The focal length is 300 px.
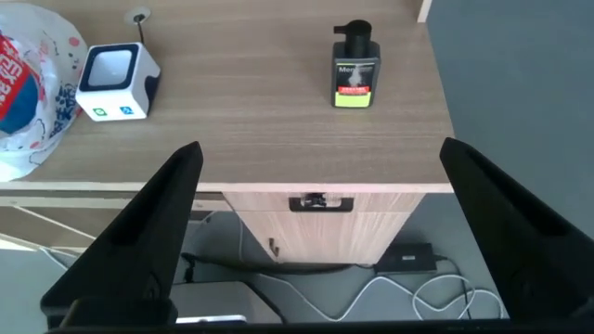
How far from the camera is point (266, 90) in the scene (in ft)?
1.645

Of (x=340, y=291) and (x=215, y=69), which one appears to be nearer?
(x=215, y=69)

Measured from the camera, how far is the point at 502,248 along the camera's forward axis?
86 millimetres

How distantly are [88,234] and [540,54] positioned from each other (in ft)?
6.702

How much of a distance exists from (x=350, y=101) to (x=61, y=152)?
45.6 centimetres

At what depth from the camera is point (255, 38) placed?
22.51 inches

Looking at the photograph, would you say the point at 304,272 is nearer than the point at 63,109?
No

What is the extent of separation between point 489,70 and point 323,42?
4.228ft

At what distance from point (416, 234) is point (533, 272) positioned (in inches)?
42.63

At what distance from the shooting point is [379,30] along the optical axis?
0.556 metres

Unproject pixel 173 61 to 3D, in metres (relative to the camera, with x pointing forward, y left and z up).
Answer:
(0.558, 0.229, 0.192)

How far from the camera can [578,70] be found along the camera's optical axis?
4.634 ft

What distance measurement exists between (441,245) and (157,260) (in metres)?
1.130

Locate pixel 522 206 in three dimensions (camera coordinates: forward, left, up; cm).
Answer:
(8.5, -6.4, -1.2)

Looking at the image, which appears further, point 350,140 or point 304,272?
point 304,272

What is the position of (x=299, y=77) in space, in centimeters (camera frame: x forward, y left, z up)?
(51.1, -0.4, 14.8)

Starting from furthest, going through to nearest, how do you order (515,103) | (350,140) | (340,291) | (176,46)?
(515,103) → (340,291) → (176,46) → (350,140)

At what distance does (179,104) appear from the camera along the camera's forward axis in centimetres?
50.1

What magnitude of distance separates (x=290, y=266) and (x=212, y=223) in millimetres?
333

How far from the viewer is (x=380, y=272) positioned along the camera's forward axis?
3.254 feet

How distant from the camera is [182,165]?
0.106m

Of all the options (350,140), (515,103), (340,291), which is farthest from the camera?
(515,103)

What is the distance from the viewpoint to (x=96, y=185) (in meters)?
0.440
